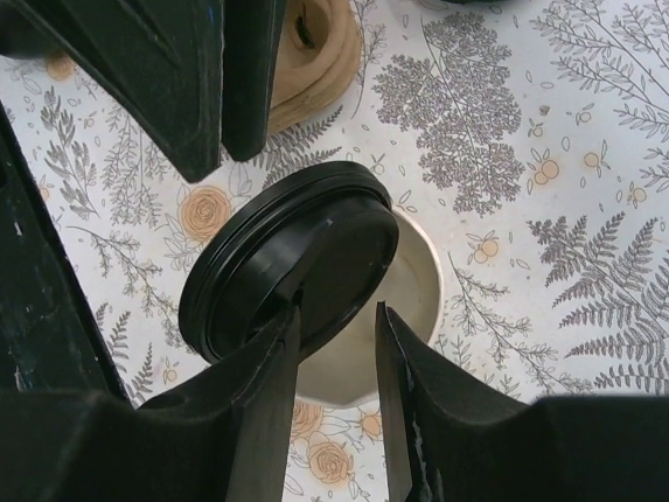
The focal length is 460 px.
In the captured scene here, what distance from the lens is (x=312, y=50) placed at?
0.278 metres

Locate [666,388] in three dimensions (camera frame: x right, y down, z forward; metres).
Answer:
(0.191, 0.079, 0.257)

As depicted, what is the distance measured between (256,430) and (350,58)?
0.222 meters

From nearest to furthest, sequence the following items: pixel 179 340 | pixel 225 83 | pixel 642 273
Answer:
1. pixel 225 83
2. pixel 642 273
3. pixel 179 340

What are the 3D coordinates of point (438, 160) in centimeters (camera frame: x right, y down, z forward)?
(6.7, -5.8, 29.3)

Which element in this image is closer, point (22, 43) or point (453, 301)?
point (453, 301)

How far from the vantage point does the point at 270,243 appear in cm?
13.5

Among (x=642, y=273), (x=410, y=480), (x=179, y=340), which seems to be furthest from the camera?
(x=179, y=340)

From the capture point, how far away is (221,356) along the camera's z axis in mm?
149

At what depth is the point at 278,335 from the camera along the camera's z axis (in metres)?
0.115

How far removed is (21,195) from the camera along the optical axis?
1.196 feet

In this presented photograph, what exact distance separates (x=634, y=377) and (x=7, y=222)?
1.501 ft

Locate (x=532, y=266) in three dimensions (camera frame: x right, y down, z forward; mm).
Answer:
(121, 10, 277)

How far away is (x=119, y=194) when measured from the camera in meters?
0.342

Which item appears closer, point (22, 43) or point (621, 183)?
point (621, 183)

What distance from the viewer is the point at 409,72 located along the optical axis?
30.1 cm

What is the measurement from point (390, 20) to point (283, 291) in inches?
9.55

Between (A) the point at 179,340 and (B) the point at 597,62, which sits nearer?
(B) the point at 597,62

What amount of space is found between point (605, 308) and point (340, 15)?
22.3 centimetres

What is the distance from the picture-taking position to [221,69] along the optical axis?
137 millimetres

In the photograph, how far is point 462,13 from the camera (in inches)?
11.65

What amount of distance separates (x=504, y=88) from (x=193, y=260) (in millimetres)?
237

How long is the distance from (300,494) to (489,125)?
0.268 meters
